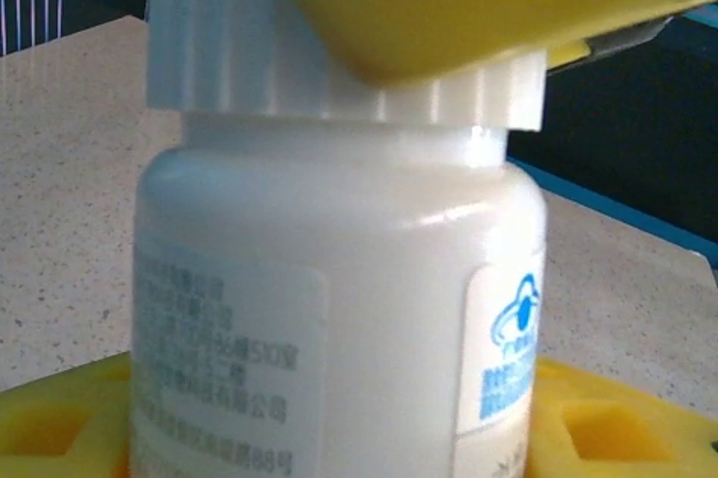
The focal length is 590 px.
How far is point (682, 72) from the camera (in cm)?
59.4
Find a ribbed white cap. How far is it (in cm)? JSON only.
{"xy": [234, 46], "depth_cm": 5.7}
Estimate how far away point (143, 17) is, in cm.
77.0
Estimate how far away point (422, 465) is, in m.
0.056
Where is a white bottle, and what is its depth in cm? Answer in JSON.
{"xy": [342, 232], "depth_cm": 5.4}
